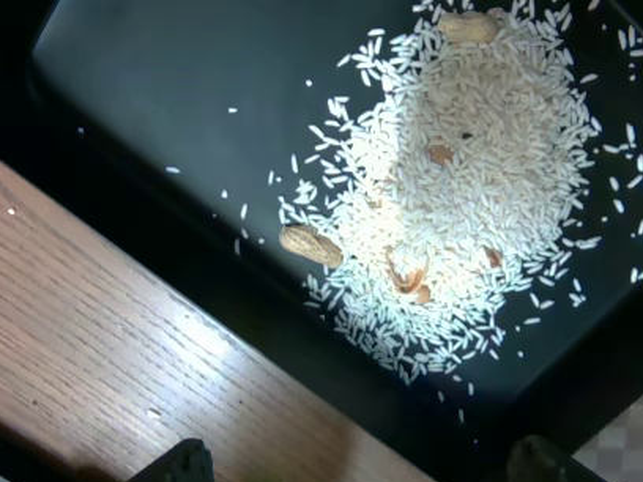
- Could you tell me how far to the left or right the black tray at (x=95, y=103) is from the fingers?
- 104 mm to the left.
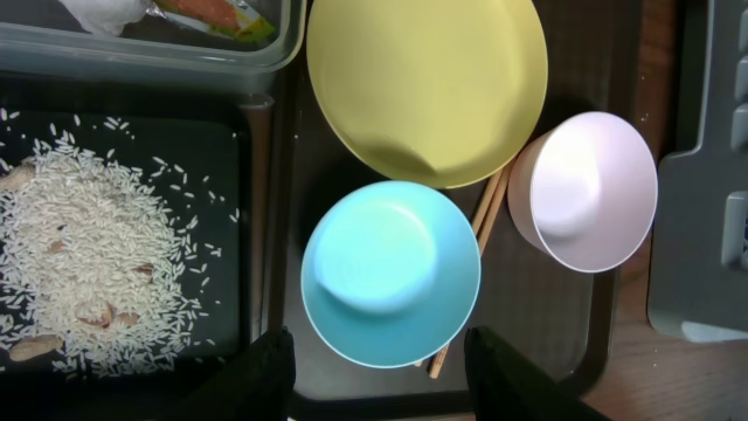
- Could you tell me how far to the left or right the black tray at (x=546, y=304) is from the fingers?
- 148 mm to the right.
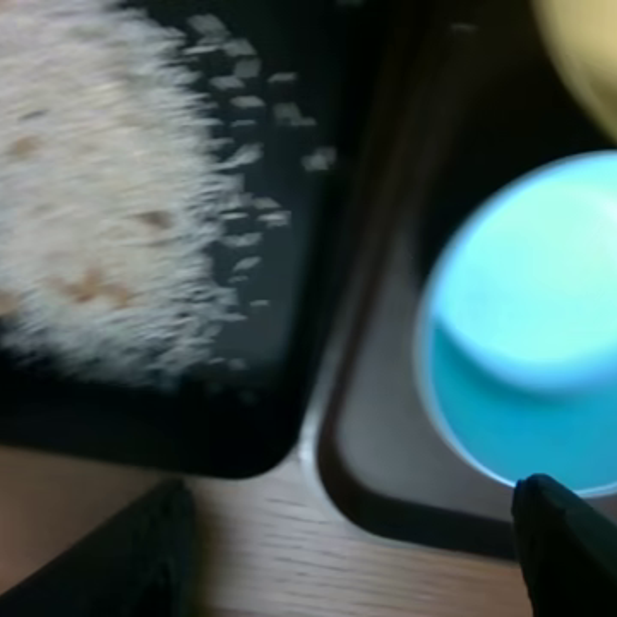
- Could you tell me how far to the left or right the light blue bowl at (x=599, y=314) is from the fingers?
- 102 mm to the right.
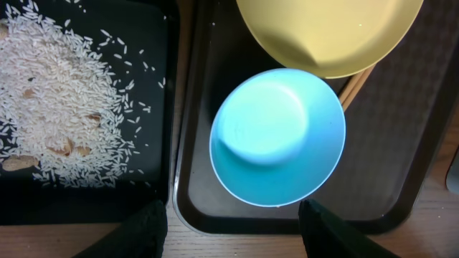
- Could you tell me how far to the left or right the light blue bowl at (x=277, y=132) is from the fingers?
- 48 mm to the right.
